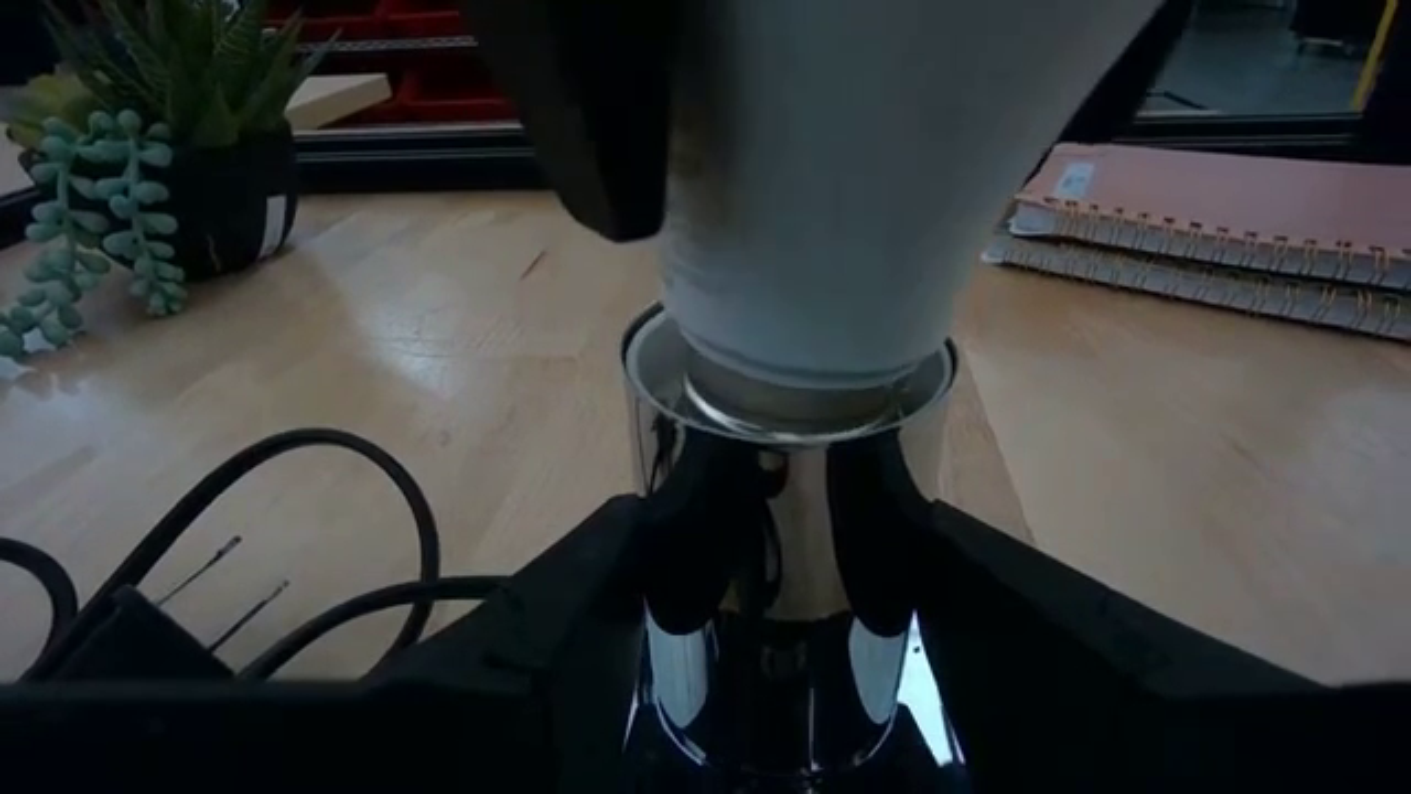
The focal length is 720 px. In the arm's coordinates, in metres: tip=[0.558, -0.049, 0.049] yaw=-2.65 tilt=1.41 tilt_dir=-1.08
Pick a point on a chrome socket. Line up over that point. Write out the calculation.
Chrome socket: at (785, 578)
Where the gripper would land: (771, 708)
Error right in the picture ≈ -0.001 m
Error up in the picture ≈ -0.020 m (as if seen from straight overhead; perspective puts the point's pixel above the landing spot)
Picture right, in the arm's axes = (cos(yaw), sin(yaw)) = (cos(-2.65), sin(-2.65)) = (-0.882, -0.472)
Picture up, in the arm's axes = (-sin(yaw), cos(yaw)) = (0.472, -0.882)
Move = error right · picture right + error up · picture up = -0.001 · (-0.882, -0.472) + (-0.020) · (0.472, -0.882) = (-0.009, 0.018) m
Goal = tip + move = (0.558, -0.049) + (-0.009, 0.018) = (0.549, -0.031) m
Length of the move = √((-0.009)² + 0.018²) = 0.02012 m
Lined up before the move (within 0.02 m)? 0.02012 ≥ 0.02, so no
